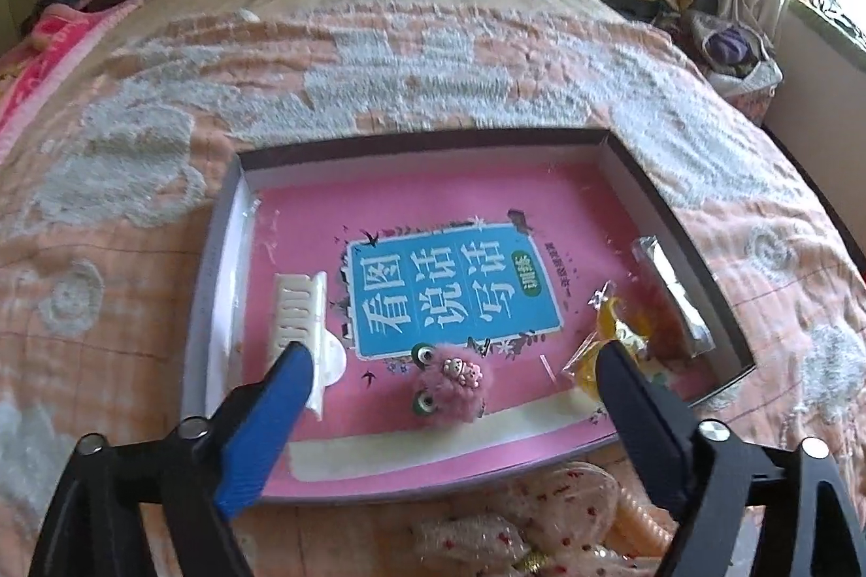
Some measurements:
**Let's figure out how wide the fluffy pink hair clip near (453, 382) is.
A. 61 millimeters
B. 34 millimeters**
B.

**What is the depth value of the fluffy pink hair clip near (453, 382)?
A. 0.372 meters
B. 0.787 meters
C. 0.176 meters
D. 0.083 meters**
C.

